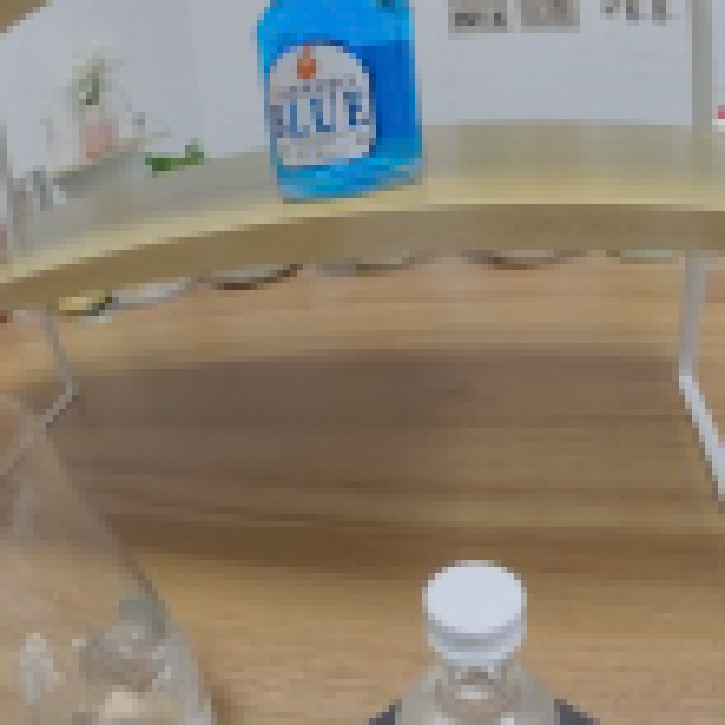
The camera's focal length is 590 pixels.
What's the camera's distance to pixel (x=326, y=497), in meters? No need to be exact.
0.28 meters
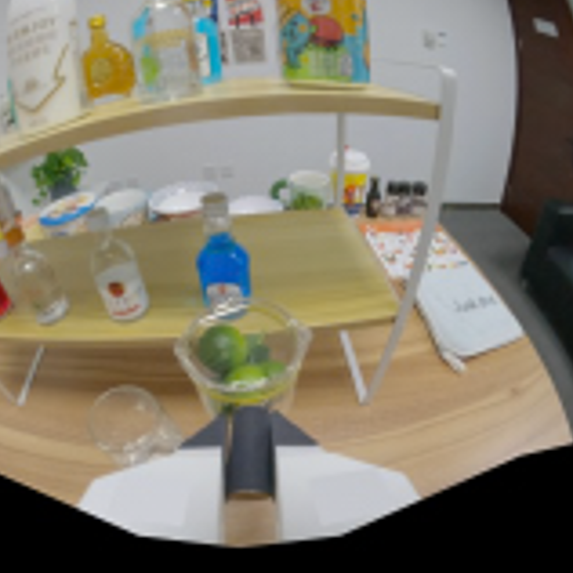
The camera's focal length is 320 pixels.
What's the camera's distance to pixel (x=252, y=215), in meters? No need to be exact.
0.39 meters
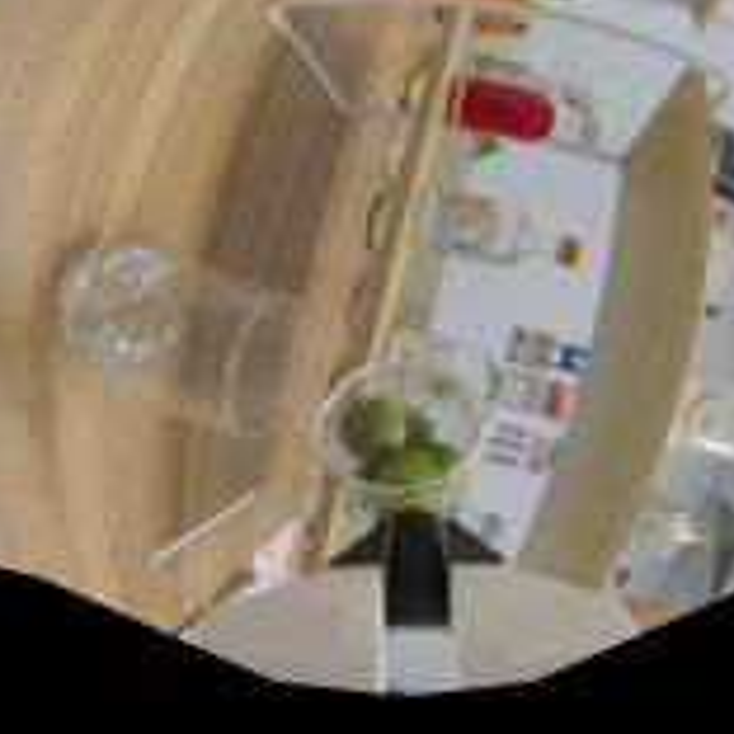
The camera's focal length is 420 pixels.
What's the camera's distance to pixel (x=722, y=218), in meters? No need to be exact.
0.26 meters
